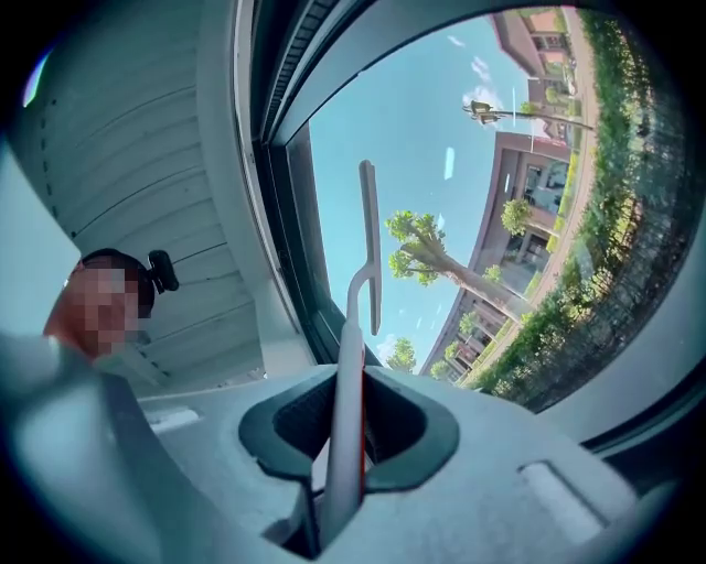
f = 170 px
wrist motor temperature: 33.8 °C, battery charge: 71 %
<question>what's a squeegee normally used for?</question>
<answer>wiping windows clean</answer>
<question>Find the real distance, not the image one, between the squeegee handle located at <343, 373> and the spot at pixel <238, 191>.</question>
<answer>Around 1331 mm.</answer>
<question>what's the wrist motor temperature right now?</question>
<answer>33.8 °c</answer>
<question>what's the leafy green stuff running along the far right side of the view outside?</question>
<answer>a hedge or row of bushes</answer>
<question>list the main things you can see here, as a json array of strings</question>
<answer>["squeegee", "gripper", "window", "person", "trees", "bushes", "buildings", "sky"]</answer>
